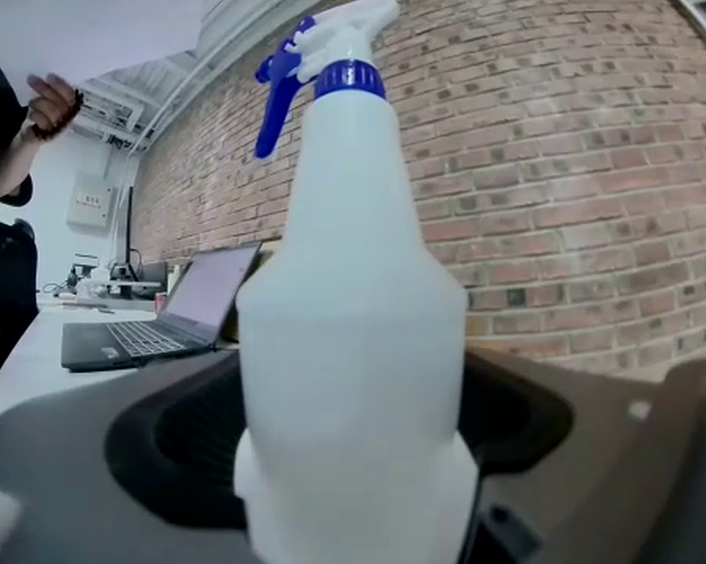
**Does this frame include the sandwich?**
no

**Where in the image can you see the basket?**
no basket in this image

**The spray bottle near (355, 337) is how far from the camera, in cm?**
6.4

